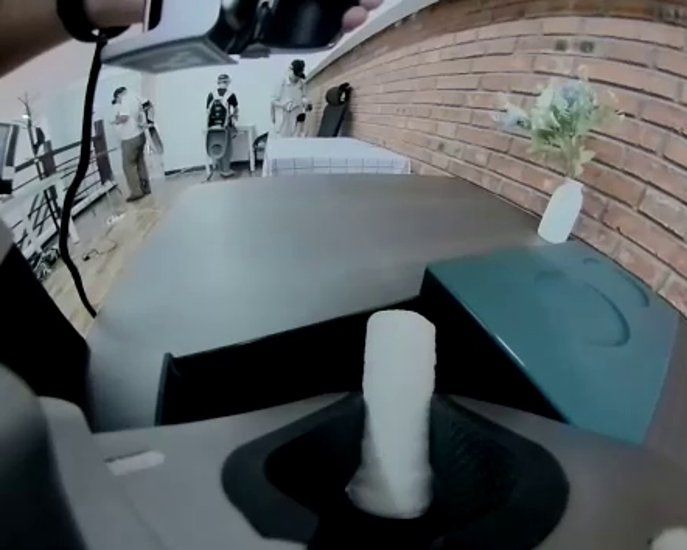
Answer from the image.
Question: What depth does the camera see the white cylinder @ (400, 407) at in millimetres?
Answer: The depth is 91 mm.

Question: What depth does the camera see the spot at (443, 117) at in millimetres?
Answer: The depth is 704 mm.

Question: What depth does the camera see the spot at (292, 120) at in millimetres?
Answer: The depth is 2652 mm.

Question: What depth does the camera see the spot at (356, 438) at in millimetres?
Answer: The depth is 89 mm.

Question: What depth does the camera see the spot at (241, 258) at in millimetres?
Answer: The depth is 235 mm.

Question: What depth does the camera see the spot at (563, 101) at in millimetres?
Answer: The depth is 209 mm.

Question: Which has the larger distance to the camera, the spot at (477, 69) or the spot at (348, 98)?
Answer: That would be the spot at (348, 98).

